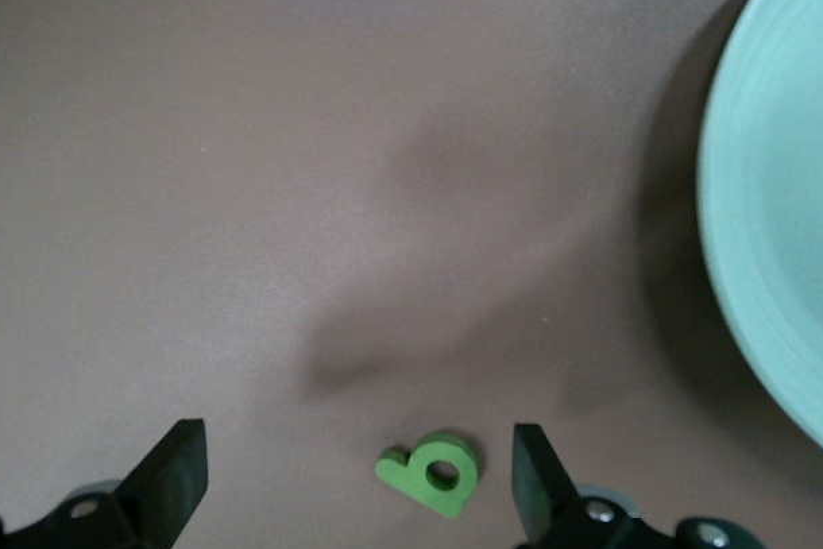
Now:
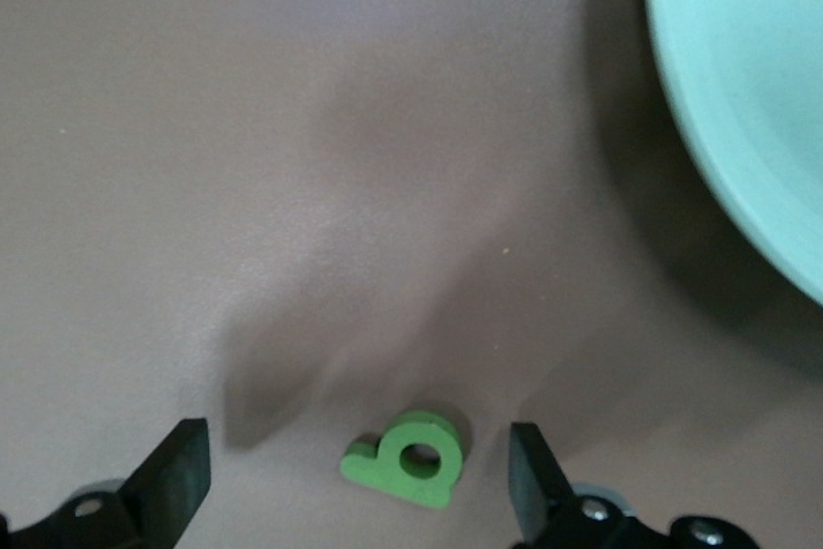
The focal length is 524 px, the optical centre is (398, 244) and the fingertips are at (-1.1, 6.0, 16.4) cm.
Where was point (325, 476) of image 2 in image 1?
[361, 473]
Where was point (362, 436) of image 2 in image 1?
[396, 446]
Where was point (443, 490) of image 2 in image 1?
[456, 503]
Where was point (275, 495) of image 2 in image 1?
[314, 480]
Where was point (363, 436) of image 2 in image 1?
[397, 446]
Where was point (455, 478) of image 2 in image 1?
[469, 494]
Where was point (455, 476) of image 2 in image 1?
[469, 493]
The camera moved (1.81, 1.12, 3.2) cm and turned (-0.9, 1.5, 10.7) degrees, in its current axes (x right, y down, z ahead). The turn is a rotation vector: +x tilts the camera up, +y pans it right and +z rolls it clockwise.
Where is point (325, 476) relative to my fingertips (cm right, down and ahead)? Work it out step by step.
In image 1: (361, 473)
Lens distortion: small
With the camera's turn undone = (361, 473) rotated by (0.9, -1.5, -10.7) degrees = (390, 468)
Shift in x = 390 - 325 = 65 px
Pixels from centre = 390 - 398 = -8 px
Depth = (focal length · move right - pixels from centre · move ahead) / shift = (524 · 1.81 - (-8) · 3.2) / 65 = (948.44 - (-25.6)) / 65 = 974.04 / 65 = 15.0 cm
Right of the camera = (x - centre x) · depth / focal length = (325 - 398) · 15.0 / 524 = -2.1 cm
Down from the camera = (y - centre y) · depth / focal length = (476 - 244) · 15.0 / 524 = 6.6 cm
From the fingertips = (right, down, depth) - fingertips = (-2.1, 6.6, 15.0) - (-1.1, 6.0, 16.4) = (-1.0, 0.6, -1.4) cm
Is that point where the fingertips would close? yes
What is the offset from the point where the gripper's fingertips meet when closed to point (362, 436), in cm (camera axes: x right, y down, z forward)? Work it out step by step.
In image 1: (396, 446)
Lens distortion: small
With the camera's turn undone = (396, 446) rotated by (0.9, -1.5, -10.7) degrees = (419, 435)
Shift in x = 419 - 362 = 57 px
Pixels from centre = 419 - 398 = 21 px
Depth = (focal length · move right - pixels from centre · move ahead) / shift = (524 · 1.81 - 21 · 3.2) / 57 = (948.44 - 67.2) / 57 = 881.24 / 57 = 15.5 cm
Right of the camera = (x - centre x) · depth / focal length = (362 - 398) · 15.5 / 524 = -1.1 cm
Down from the camera = (y - centre y) · depth / focal length = (436 - 244) · 15.5 / 524 = 5.7 cm
From the fingertips = (right, down, depth) - fingertips = (-1.1, 5.7, 15.5) - (-1.1, 6.0, 16.4) = (0.0, -0.3, -0.9) cm
Is that point where the fingertips would close? yes
